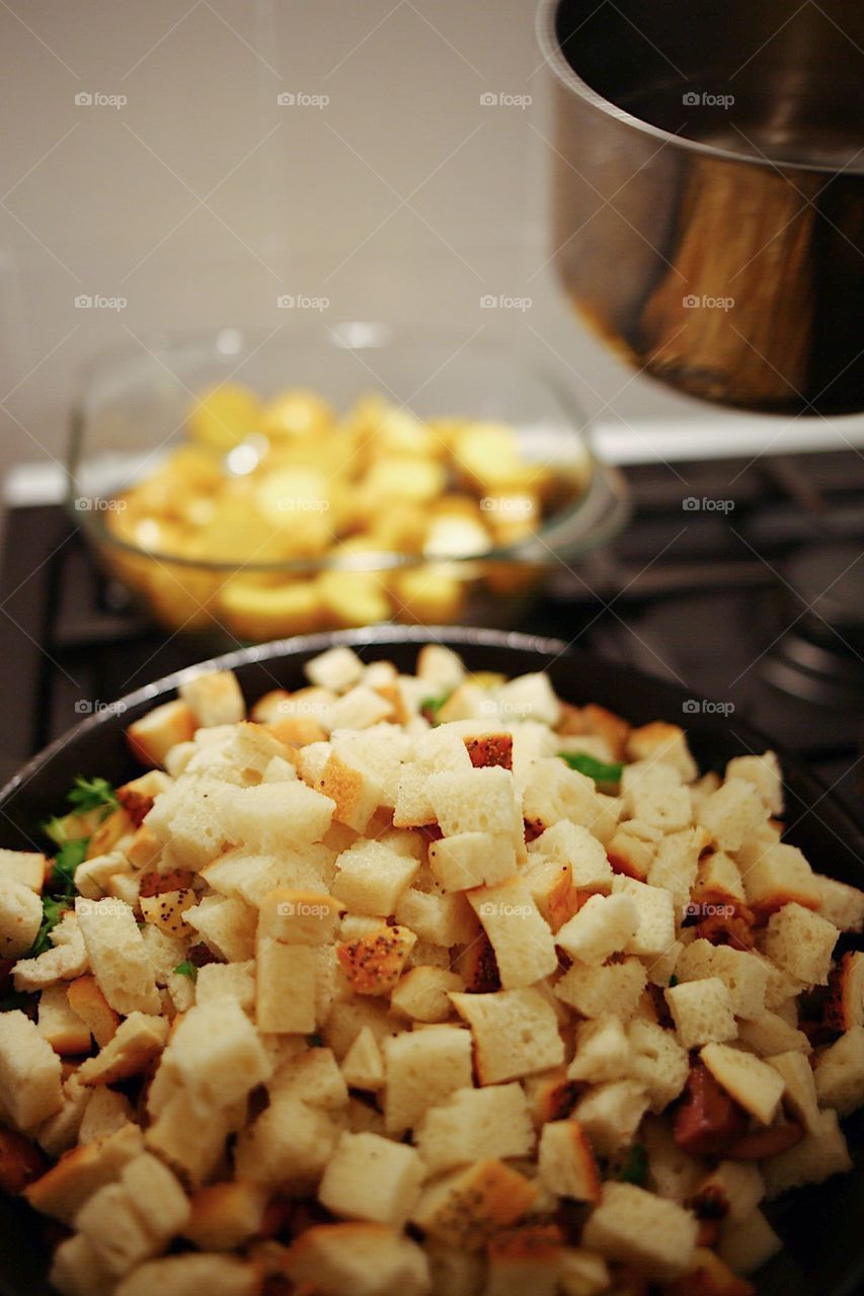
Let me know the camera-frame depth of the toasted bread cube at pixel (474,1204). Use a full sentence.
The distance between the camera and the toasted bread cube at pixel (474,1204) comes out to 0.322 m.
